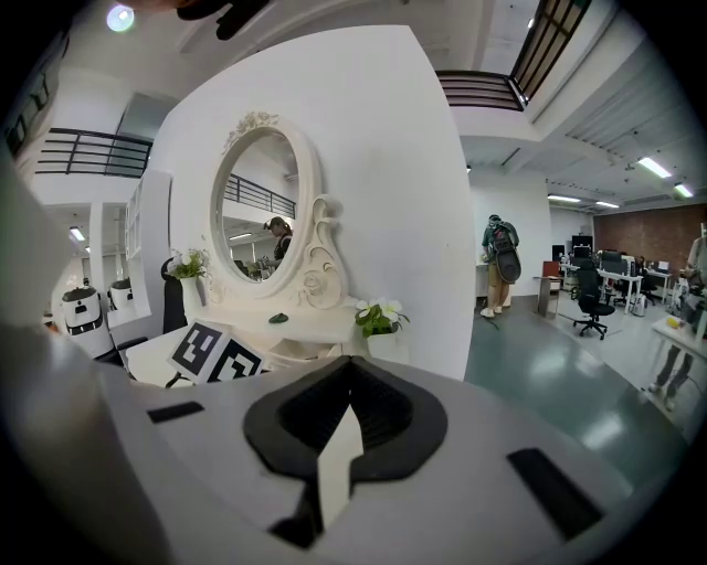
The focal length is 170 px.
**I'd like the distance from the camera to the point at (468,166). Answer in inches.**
Approx. 93.2 in

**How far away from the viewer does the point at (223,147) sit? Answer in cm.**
Approx. 47.9 cm

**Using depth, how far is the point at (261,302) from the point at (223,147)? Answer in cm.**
Approx. 66.8 cm

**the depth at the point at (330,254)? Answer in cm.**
Approx. 44.0 cm

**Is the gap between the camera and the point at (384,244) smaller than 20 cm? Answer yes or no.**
No

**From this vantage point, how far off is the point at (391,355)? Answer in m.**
Approx. 0.384 m

